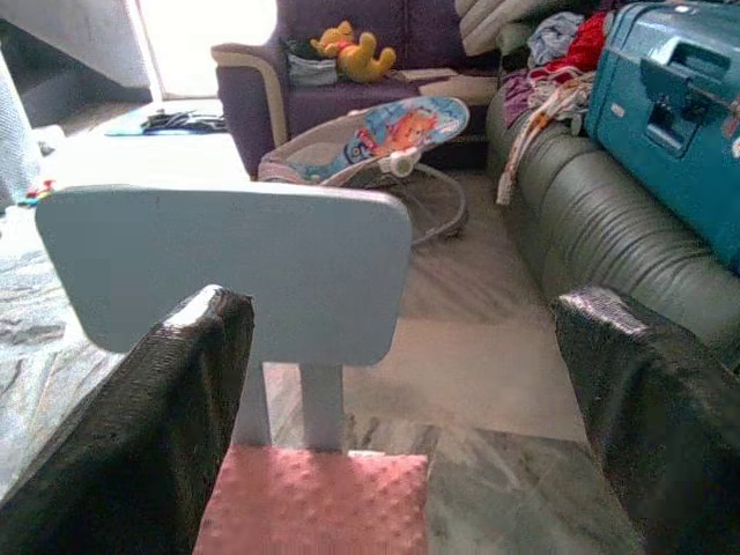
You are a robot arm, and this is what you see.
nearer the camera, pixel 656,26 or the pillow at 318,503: pillow at 318,503
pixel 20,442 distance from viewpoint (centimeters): 96
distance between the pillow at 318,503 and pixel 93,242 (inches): 14
